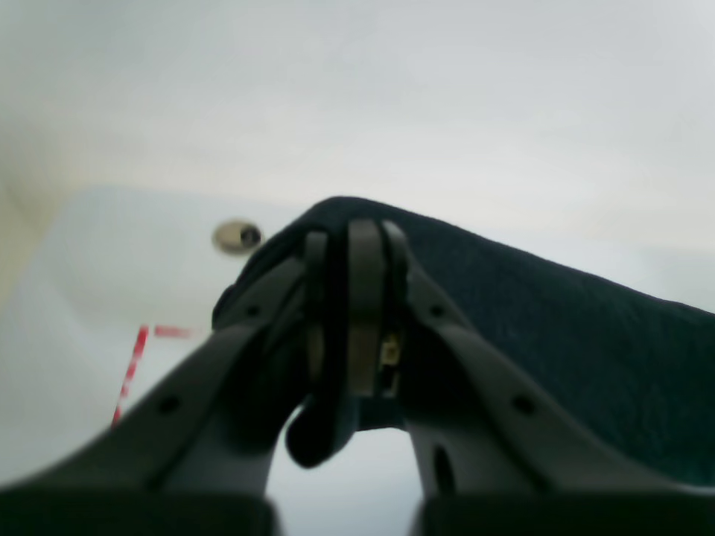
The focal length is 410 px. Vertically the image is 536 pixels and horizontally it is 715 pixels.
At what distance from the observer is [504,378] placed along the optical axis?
0.071 meters

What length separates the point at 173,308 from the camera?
1.486 feet

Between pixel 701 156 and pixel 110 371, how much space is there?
745mm

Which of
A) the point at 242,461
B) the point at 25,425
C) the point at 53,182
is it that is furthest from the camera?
the point at 53,182

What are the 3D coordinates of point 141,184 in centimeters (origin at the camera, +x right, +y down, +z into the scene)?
(-29.5, -11.4, 54.8)

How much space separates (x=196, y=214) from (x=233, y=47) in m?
0.232

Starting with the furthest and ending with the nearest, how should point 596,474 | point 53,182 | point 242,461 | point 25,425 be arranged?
1. point 53,182
2. point 25,425
3. point 242,461
4. point 596,474

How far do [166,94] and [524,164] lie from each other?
1.452 ft

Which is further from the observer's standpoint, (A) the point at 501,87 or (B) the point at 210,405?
(A) the point at 501,87

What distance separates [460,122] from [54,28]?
0.431 meters

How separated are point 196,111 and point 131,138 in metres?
0.095

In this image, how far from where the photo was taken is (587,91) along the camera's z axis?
45.2 cm

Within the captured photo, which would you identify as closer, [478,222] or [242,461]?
[242,461]

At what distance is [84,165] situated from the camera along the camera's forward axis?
20.34 inches

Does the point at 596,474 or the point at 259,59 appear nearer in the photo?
the point at 596,474

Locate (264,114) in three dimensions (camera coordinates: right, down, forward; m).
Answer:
(-0.109, -0.179, 0.471)

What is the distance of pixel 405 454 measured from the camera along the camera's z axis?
1.329 feet

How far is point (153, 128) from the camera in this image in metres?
0.482

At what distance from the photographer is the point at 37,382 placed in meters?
0.378

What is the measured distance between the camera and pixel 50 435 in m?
0.353

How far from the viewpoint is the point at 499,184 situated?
559mm

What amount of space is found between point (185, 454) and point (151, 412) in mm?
11

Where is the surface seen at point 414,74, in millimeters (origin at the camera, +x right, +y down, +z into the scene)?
(61, -206, 434)
